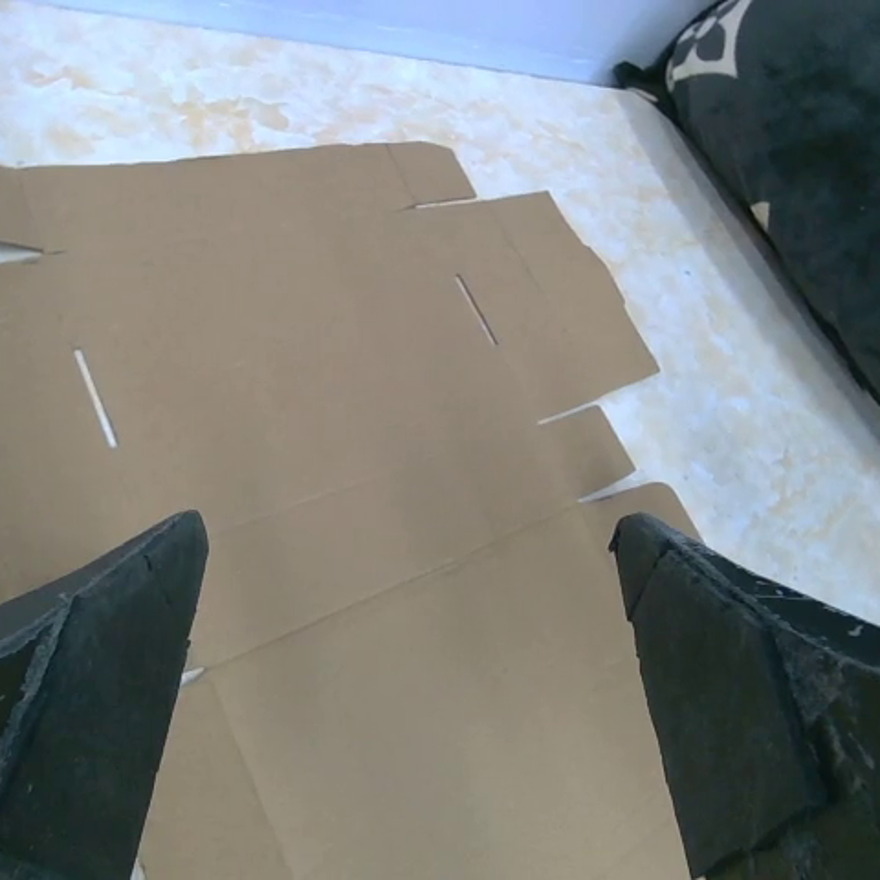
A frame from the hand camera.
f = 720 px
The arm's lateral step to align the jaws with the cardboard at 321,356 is 2.3 in to the left.
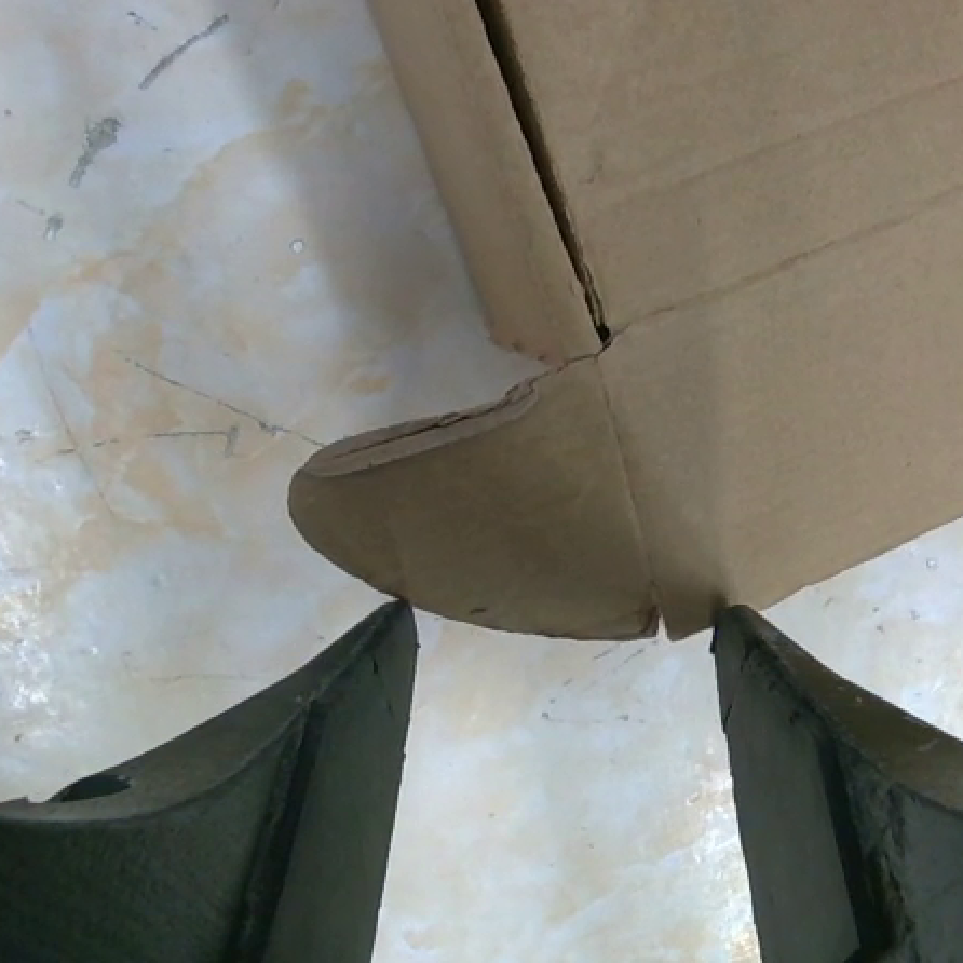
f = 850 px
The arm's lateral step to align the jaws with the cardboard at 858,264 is 1.8 in to the right.
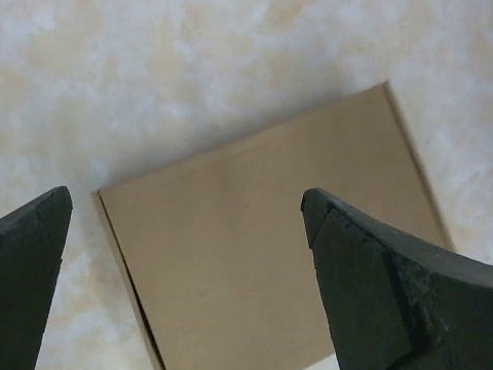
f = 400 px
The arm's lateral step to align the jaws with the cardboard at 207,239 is 0.5 in to the right.
